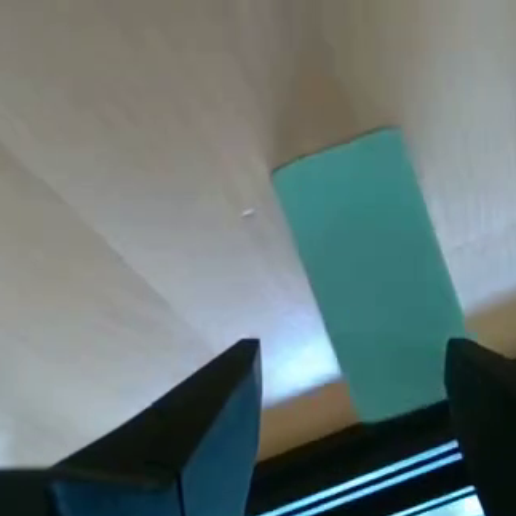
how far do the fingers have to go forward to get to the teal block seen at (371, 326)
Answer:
Still 0.6 cm.
